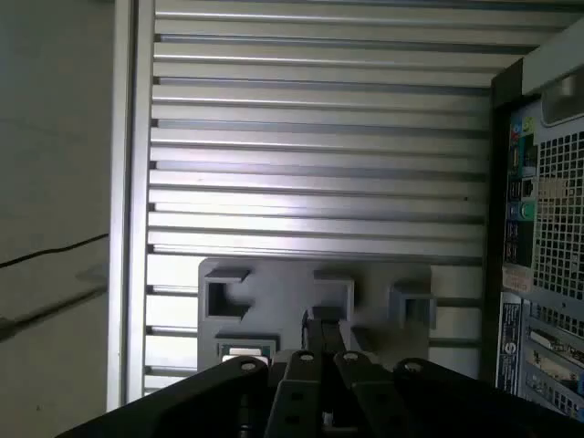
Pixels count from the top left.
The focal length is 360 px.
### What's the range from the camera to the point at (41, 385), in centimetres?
120.3

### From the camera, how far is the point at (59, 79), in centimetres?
117.3

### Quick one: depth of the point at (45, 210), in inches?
46.6

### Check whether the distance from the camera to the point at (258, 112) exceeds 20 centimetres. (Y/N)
Y

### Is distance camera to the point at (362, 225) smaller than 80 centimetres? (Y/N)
Y

